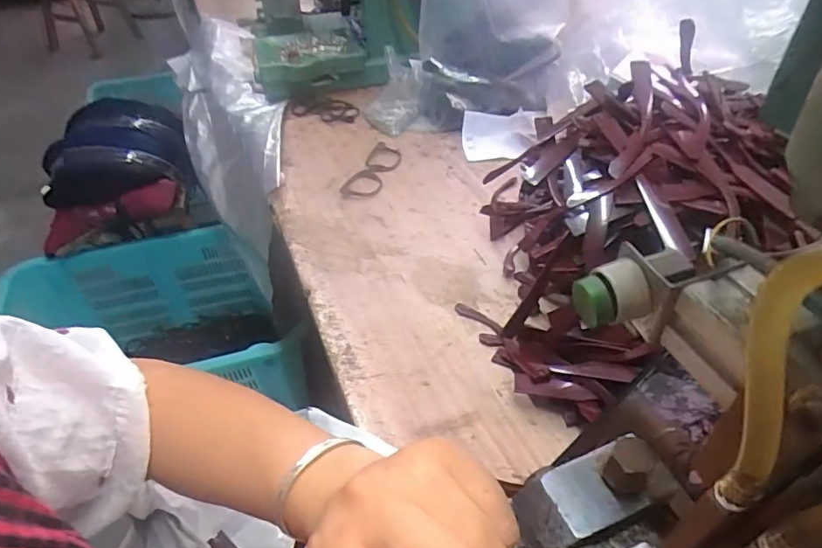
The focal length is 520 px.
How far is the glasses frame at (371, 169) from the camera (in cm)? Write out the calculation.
Edges: (394, 148), (353, 197)
True span ~ 9.3 cm
Span in pixels = sqrt((394 - 353)**2 + (197 - 148)**2) = 64 px
Distance from the camera = focal length * true span / span in pixels = 520 * 9.3 / 64 = 75.6 cm
